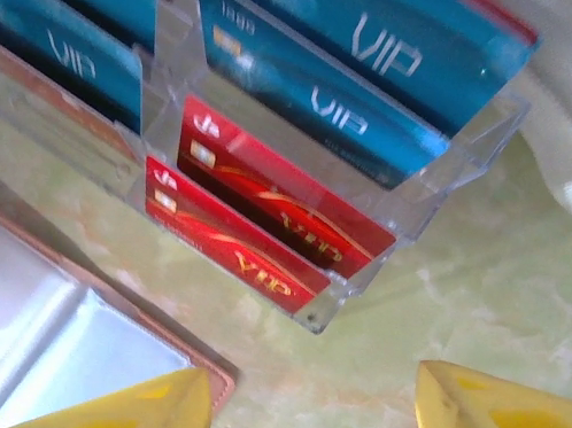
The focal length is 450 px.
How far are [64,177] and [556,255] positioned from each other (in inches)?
9.66

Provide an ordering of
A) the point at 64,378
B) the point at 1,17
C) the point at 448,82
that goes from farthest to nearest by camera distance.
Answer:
1. the point at 64,378
2. the point at 1,17
3. the point at 448,82

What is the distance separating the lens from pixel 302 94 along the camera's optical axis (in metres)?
0.147

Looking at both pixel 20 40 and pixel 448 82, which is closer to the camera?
pixel 448 82

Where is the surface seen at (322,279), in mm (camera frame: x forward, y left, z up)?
(173, -14, -25)

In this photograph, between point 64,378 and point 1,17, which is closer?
point 1,17

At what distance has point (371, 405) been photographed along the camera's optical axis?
0.707ft

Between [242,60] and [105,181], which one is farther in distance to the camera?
[105,181]

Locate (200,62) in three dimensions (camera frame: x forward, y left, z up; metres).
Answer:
(0.165, 0.031, 0.056)

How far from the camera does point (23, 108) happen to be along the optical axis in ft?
0.727

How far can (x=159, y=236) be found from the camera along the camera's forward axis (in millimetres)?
219

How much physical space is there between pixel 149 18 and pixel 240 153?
0.053 meters

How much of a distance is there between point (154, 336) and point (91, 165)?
8.8cm

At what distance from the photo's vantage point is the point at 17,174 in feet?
0.724

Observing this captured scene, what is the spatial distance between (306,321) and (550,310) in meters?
0.122

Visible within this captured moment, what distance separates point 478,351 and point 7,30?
0.250m

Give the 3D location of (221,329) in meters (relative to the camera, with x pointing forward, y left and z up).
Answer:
(0.217, 0.031, -0.056)

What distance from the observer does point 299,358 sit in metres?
0.216

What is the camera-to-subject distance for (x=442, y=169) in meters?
0.139

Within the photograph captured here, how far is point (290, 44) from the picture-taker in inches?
5.03

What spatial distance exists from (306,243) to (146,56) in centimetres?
8.9

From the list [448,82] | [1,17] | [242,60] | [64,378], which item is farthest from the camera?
[64,378]

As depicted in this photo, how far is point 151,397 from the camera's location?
0.256ft
